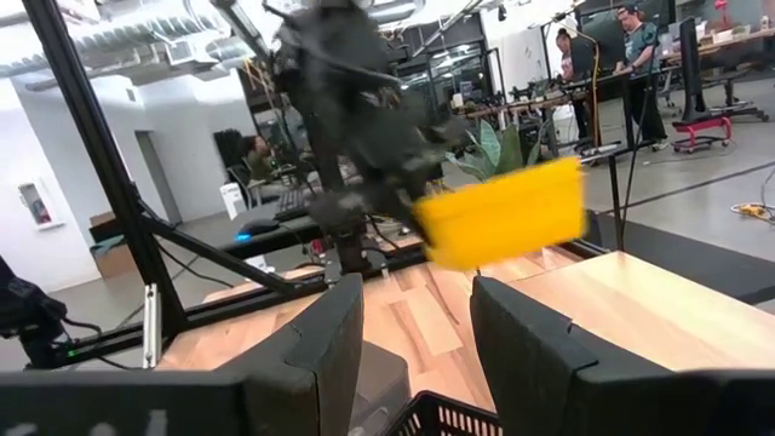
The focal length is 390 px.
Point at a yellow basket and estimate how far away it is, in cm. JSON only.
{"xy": [510, 216], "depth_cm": 35.6}
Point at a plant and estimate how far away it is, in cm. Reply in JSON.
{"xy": [497, 158], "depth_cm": 68.7}
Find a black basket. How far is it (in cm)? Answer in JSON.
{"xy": [434, 417], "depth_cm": 34.3}
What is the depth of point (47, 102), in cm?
393.8
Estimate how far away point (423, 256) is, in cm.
79.1
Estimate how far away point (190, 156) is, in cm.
465.0
